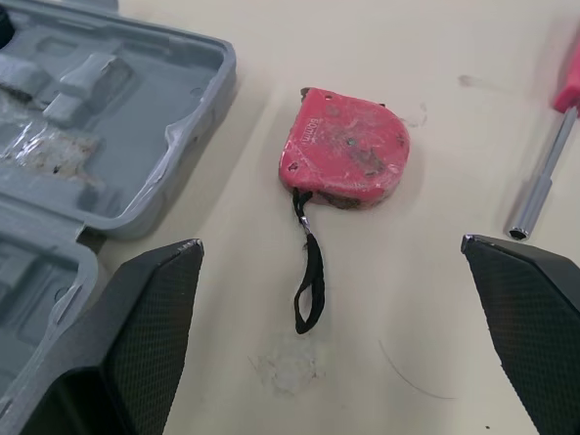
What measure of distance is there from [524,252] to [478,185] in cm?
12.4

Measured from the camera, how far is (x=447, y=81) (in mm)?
225

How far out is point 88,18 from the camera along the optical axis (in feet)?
0.73

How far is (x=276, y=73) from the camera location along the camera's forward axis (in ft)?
0.74

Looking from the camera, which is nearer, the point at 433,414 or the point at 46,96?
the point at 433,414

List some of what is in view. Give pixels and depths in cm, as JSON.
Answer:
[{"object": "tape measure", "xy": [348, 148], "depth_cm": 18.1}]

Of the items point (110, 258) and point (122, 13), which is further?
point (122, 13)

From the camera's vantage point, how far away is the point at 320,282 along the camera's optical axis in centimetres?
16.5

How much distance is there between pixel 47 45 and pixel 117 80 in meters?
0.06

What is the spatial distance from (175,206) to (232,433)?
0.330ft

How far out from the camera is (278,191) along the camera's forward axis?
7.44 inches

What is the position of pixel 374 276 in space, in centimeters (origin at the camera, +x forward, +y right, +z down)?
(16.9, 3.7, 2.6)

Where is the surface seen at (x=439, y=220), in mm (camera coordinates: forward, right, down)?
(182, 71, 1)

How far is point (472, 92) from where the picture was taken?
8.67 inches

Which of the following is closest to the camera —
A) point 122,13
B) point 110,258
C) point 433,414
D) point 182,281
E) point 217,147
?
point 182,281

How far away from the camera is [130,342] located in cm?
6.3

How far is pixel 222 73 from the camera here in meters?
0.20

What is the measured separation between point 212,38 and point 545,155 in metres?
0.19
